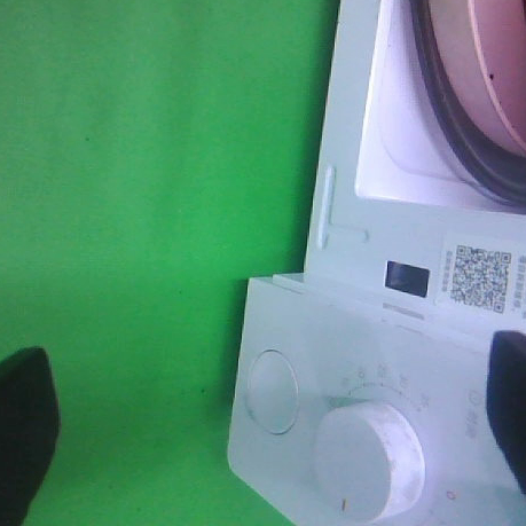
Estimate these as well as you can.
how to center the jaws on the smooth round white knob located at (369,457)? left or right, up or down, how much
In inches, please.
You point straight at the smooth round white knob located at (369,457) after moving 1.4 in to the right and 2.4 in down.
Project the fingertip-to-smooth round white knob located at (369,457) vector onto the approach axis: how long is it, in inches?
To be level with the smooth round white knob located at (369,457), the gripper must still advance 1.7 in.
